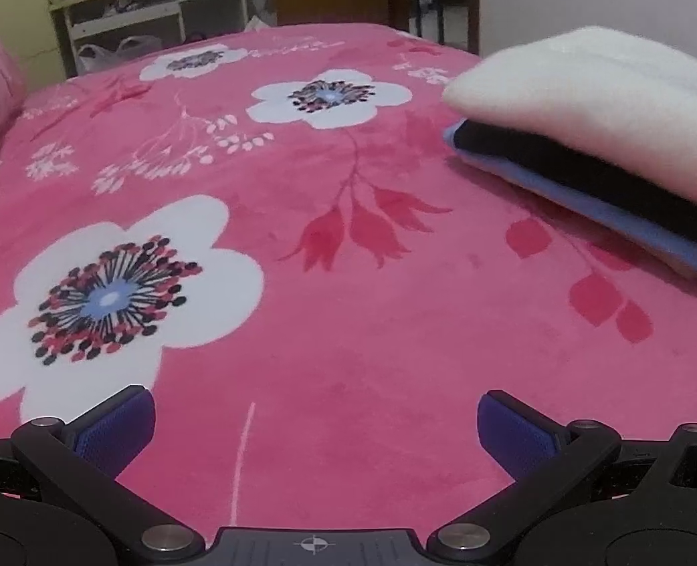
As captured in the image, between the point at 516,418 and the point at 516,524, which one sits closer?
the point at 516,524

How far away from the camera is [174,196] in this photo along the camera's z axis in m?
0.463

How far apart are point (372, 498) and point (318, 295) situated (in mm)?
157

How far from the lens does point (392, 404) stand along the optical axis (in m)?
0.267

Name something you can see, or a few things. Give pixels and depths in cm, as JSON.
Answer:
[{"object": "pink floral bedspread", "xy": [315, 264], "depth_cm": 37.3}, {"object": "fluffy white garment", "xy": [616, 103], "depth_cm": 31.5}]

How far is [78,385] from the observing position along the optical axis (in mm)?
287

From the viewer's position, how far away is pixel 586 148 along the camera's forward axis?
0.333 meters

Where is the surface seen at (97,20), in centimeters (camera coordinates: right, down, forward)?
(-99.9, -106.6, 163.5)

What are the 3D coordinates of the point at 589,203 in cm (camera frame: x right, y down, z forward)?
(19.4, -6.3, 36.6)

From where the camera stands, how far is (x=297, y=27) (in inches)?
44.82

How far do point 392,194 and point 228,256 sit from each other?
0.160 meters

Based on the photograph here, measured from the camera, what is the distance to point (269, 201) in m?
0.444

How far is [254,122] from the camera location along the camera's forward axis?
1.973 feet

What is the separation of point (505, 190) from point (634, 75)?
0.548 ft

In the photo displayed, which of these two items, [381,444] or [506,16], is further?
[506,16]

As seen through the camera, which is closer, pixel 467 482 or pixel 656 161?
pixel 467 482

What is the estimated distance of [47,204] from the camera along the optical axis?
47.7 cm

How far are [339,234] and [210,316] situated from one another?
126 millimetres
